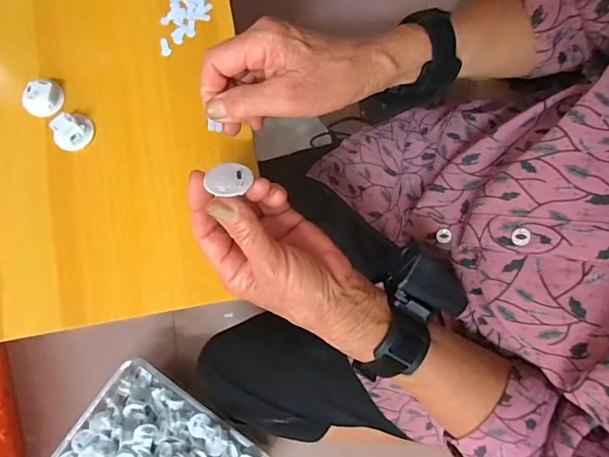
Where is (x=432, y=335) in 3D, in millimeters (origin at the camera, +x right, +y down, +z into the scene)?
(99, 82, 339)

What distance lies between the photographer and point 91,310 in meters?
0.35

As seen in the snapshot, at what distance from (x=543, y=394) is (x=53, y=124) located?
439mm

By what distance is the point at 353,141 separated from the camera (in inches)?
20.17

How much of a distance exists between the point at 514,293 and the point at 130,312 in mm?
290

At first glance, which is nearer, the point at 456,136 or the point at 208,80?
the point at 208,80

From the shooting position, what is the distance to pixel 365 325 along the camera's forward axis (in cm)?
31.7

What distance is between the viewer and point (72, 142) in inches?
14.52

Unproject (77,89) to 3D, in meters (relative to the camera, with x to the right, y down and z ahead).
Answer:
(-0.198, -0.121, 0.384)

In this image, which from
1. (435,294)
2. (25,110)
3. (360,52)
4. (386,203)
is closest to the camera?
(360,52)

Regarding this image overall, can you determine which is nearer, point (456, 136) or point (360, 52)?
point (360, 52)

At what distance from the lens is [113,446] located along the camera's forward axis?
0.65 metres

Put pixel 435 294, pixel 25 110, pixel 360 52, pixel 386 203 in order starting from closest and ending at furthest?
pixel 360 52
pixel 435 294
pixel 25 110
pixel 386 203

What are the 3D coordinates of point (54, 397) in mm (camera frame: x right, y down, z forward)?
(-488, 330, 859)

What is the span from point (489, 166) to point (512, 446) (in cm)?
21.6

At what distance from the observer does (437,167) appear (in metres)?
0.42

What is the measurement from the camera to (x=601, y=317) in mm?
280

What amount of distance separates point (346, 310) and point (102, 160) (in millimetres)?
242

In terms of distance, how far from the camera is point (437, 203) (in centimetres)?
38.5

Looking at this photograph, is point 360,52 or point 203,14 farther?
point 203,14

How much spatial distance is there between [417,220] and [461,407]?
0.504 feet

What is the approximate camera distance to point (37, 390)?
0.84m

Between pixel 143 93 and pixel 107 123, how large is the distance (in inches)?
1.59
